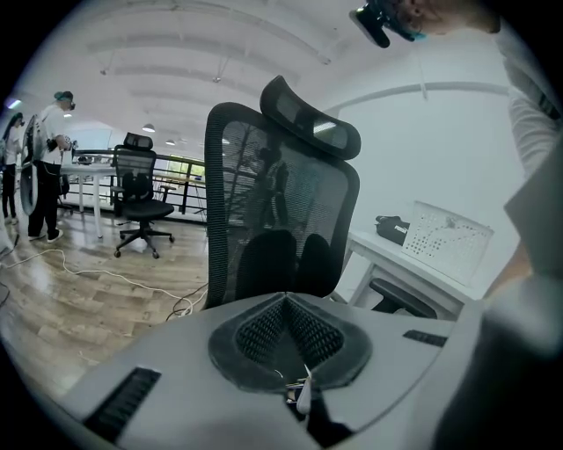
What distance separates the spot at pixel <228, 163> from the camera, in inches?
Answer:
9.3
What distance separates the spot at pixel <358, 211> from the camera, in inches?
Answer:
43.0
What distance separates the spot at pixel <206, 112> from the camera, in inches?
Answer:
143.7
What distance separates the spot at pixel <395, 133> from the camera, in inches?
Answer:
31.4
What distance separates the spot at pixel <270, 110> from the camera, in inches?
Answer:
10.1
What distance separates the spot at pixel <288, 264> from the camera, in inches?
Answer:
13.3
